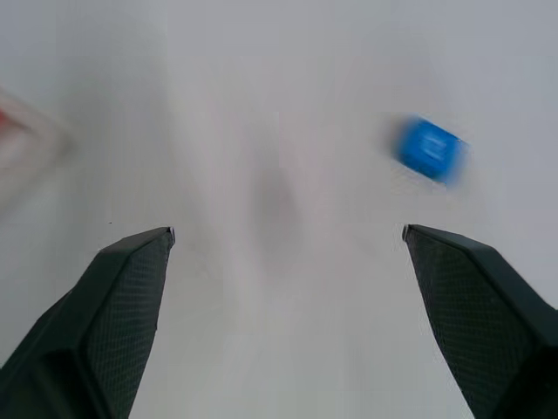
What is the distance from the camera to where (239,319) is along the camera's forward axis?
15.7cm

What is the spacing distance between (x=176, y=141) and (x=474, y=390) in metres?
0.171

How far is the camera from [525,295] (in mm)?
62

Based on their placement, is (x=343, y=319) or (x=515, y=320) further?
(x=343, y=319)

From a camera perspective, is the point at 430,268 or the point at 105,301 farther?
the point at 430,268

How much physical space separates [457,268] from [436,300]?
13 mm

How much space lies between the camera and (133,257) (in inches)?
2.92

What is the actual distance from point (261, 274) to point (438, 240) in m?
0.100

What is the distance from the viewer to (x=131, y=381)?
0.071 m

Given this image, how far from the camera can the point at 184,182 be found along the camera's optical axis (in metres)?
0.183

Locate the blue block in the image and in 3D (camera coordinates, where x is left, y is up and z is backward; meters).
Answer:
(429, 149), at (-0.085, 0.033, -0.188)

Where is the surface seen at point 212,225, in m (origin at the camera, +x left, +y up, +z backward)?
(0.032, -0.008, -0.176)

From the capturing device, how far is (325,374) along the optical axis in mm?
151

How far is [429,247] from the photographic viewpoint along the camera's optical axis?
8.9 centimetres

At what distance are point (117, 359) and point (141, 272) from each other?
1.9 cm

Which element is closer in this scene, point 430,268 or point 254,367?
point 430,268

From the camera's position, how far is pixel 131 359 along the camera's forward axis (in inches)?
2.78

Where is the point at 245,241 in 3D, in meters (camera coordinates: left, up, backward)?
(0.015, -0.016, -0.175)
